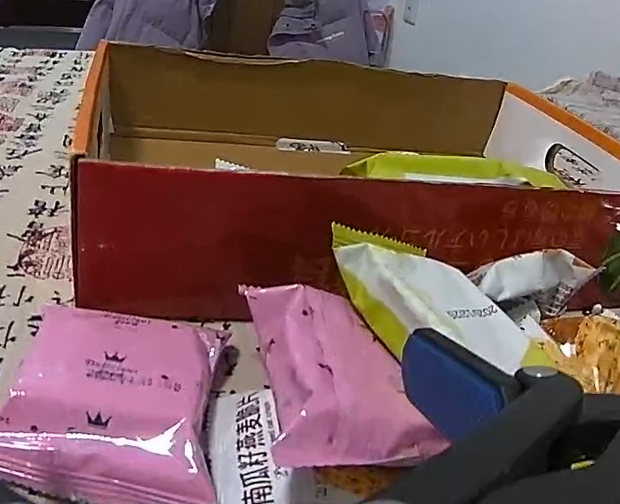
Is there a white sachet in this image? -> yes
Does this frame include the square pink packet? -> yes
